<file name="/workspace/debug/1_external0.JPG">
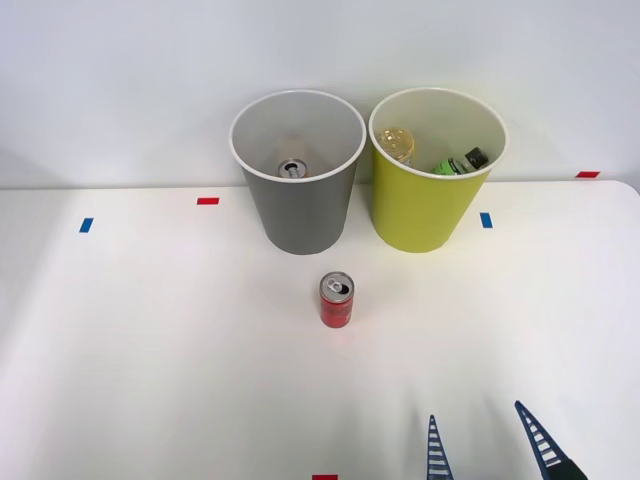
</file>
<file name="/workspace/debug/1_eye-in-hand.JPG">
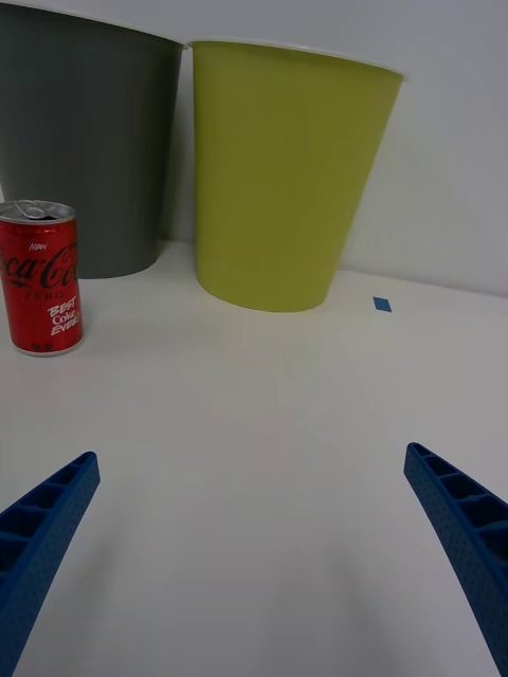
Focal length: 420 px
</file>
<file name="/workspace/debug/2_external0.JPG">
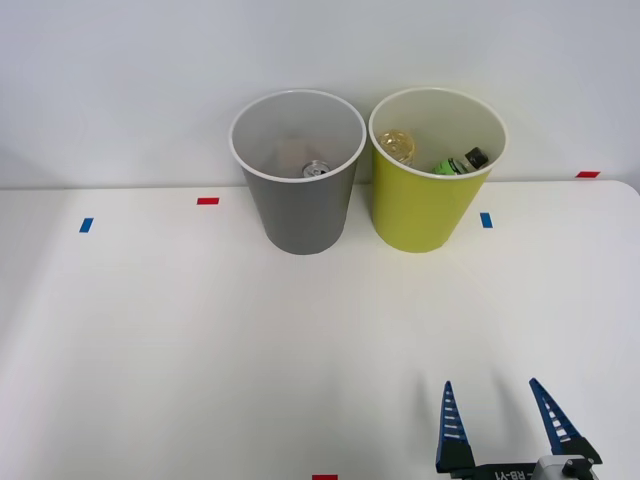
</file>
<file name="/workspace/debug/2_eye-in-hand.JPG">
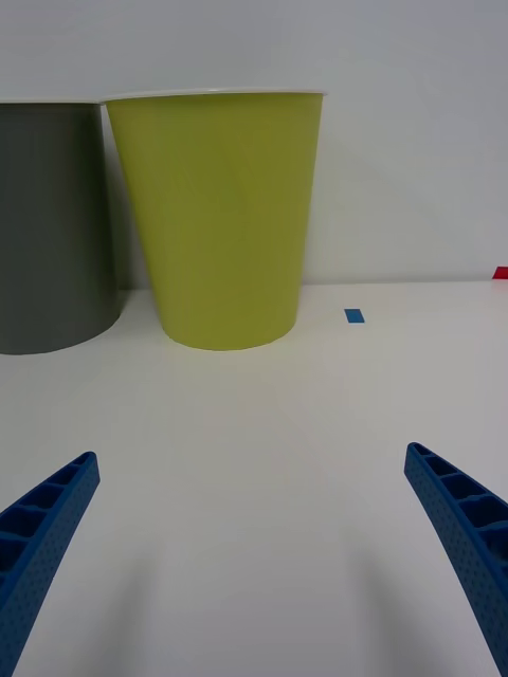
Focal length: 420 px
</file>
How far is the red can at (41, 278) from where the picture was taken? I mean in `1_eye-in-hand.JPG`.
28.0 centimetres.
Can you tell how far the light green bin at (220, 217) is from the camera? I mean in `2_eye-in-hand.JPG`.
35.3 centimetres.
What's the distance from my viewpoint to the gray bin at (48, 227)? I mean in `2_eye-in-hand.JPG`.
37.7 centimetres.
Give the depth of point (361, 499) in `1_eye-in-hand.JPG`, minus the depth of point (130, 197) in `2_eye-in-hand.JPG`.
-14.8 centimetres.
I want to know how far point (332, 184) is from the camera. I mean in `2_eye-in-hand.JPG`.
52.3 centimetres.
